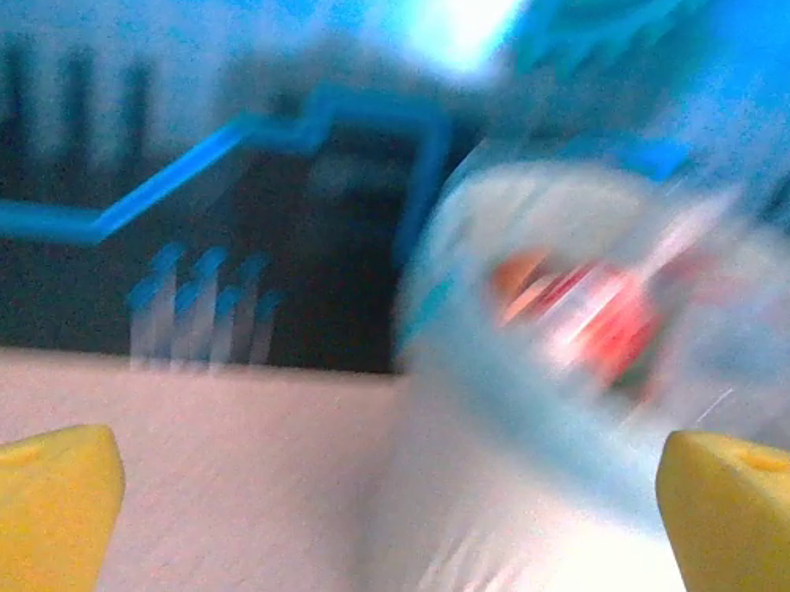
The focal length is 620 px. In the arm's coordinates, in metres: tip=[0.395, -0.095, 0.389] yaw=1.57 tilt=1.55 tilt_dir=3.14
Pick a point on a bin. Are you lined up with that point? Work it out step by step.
Bin: at (505, 523)
Where the gripper would land if it went straight down: below the image
Gap right in the image ≈ 0.096 m
Gap up in the image ≈ 0.124 m
Image right, in the arm's axes = (cos(yaw), sin(yaw)) = (cos(1.57), sin(1.57)) = (0.001, 1.000)
Image up, in the arm's axes = (-sin(yaw), cos(yaw)) = (-1.000, 0.001)
Move = gap right × image right + gap up × image up = 0.096 × (0.001, 1.000) + 0.124 × (-1.000, 0.001) = (-0.124, 0.096) m
Target = tip + move = (0.395, -0.095) + (-0.124, 0.096) = (0.271, 0.001) m
Length of the move = √((-0.124)² + 0.096²) = 0.157 m
Lined up (within 0.02 m)? 0.157 ≥ 0.02, so no
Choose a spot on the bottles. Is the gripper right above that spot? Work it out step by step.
Bottles: at (592, 308)
Where the gripper would land if it went straight down: below the image
Gap right in the image ≈ 0.133 m
Gap up in the image ≈ 0.209 m
Image right, in the arm's axes = (cos(yaw), sin(yaw)) = (cos(1.57), sin(1.57)) = (0.001, 1.000)
Image up, in the arm's axes = (-sin(yaw), cos(yaw)) = (-1.000, 0.001)
Move = gap right × image right + gap up × image up = 0.133 × (0.001, 1.000) + 0.209 × (-1.000, 0.001) = (-0.209, 0.133) m
Target = tip + move = (0.395, -0.095) + (-0.209, 0.133) = (0.186, 0.038) m
Length of the move = √((-0.209)² + 0.133²) = 0.248 m
Lined up (within 0.02 m)? 0.248 ≥ 0.02, so no
